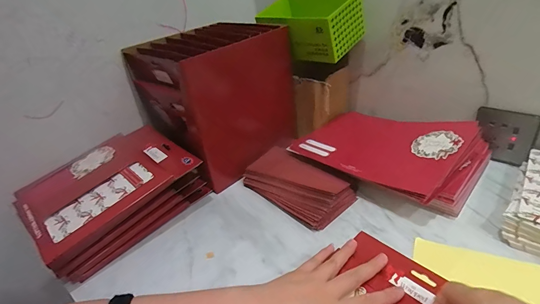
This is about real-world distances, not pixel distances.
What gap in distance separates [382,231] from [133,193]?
0.36m

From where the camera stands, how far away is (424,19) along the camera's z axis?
53.8 centimetres

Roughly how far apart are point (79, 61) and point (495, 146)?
725 mm

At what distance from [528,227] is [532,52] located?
0.27m

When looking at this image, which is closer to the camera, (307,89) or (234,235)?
(234,235)

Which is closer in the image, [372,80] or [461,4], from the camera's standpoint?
[461,4]

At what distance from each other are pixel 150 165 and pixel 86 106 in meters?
0.17

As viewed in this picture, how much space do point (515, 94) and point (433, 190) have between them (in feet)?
0.79

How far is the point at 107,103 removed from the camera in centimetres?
58.3

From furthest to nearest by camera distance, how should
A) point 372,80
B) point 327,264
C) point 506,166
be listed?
point 372,80 → point 506,166 → point 327,264

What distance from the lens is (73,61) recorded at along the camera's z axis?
0.53 metres

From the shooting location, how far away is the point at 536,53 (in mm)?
469

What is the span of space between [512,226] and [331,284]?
243 millimetres

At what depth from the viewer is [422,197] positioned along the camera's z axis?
1.373ft

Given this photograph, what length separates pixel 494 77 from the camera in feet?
1.68

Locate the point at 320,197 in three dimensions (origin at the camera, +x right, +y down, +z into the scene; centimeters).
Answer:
(7.7, 6.9, 48.5)

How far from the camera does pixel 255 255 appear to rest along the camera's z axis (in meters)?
0.44

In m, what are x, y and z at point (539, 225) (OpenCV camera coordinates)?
(0.322, 0.088, 0.380)

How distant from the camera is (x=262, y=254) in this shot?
441mm

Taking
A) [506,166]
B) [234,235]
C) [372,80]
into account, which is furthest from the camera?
[372,80]

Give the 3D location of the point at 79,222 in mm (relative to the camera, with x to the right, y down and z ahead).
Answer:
(-253, 93, 422)

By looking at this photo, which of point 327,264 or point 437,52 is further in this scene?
point 437,52

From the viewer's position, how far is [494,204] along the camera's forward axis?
47.0 centimetres
